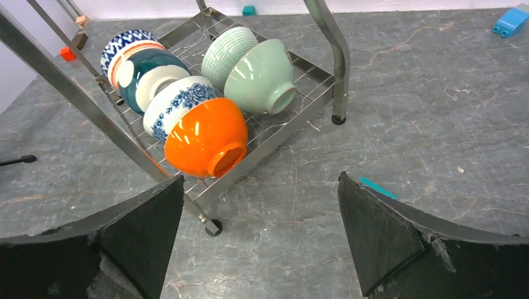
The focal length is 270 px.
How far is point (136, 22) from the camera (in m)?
0.764
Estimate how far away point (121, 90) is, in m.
0.406
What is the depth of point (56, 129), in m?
0.572
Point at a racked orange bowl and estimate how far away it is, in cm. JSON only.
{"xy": [206, 141], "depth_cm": 30.9}
